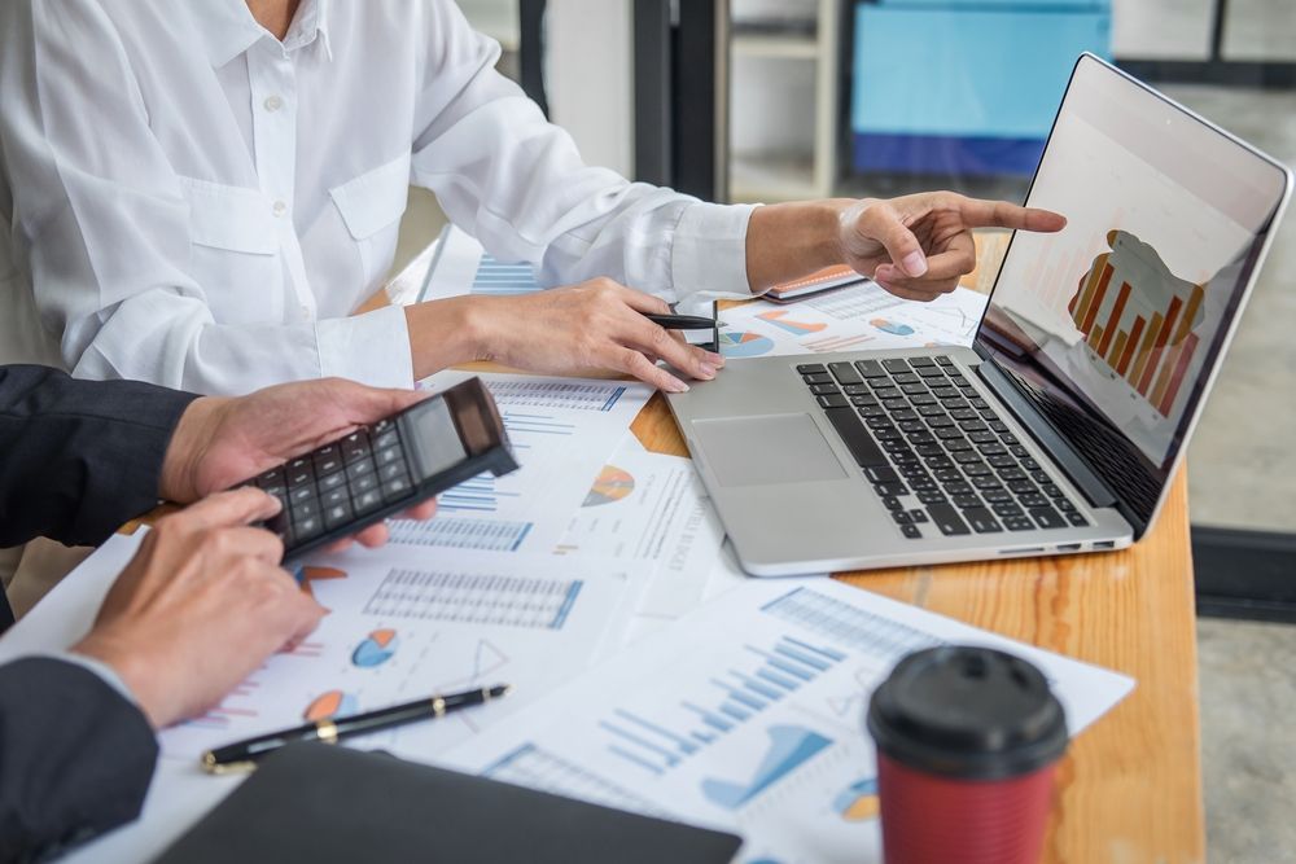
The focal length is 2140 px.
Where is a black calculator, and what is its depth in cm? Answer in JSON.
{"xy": [386, 466], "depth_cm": 107.4}
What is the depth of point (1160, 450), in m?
1.073
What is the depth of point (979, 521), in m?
1.091
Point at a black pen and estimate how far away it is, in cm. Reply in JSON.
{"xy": [345, 728], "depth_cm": 93.8}
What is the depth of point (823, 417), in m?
1.218
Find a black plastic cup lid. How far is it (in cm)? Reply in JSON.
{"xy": [967, 714], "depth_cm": 79.5}
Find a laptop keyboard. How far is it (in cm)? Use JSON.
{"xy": [937, 450], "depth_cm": 116.6}
